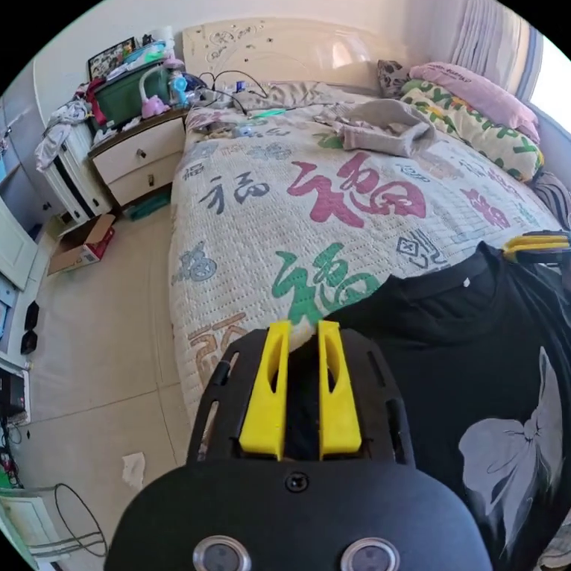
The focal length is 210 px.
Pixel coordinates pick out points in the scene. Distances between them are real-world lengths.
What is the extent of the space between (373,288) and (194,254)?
0.22m

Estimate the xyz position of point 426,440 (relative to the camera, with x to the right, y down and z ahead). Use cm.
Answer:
(11.7, 12.6, 11.5)

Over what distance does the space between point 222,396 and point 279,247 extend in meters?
0.20

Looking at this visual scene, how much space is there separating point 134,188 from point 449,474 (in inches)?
59.11

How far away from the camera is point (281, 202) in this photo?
29.7 cm

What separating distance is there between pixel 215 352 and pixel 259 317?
0.177 feet

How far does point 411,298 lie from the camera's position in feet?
0.60

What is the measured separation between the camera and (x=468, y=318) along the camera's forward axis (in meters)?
0.17

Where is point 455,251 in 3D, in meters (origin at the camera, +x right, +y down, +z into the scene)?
(0.229, -0.056, 0.225)

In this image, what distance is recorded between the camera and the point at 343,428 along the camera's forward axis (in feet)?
0.18

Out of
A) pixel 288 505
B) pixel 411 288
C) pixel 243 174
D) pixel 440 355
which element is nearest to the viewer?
pixel 288 505

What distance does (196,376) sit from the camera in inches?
7.01

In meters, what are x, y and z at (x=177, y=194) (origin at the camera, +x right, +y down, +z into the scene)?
(-0.218, -0.186, 0.374)

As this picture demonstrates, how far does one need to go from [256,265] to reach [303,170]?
23.4 centimetres

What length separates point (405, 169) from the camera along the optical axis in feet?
1.16

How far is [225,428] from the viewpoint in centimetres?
5.9

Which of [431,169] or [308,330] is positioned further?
[431,169]

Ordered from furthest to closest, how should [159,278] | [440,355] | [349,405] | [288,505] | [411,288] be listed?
[159,278]
[411,288]
[440,355]
[349,405]
[288,505]

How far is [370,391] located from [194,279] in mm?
228

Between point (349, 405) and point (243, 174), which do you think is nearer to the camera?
point (349, 405)

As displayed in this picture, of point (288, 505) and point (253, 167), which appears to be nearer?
point (288, 505)

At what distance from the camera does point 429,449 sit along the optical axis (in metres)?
0.11

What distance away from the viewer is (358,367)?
0.08 m
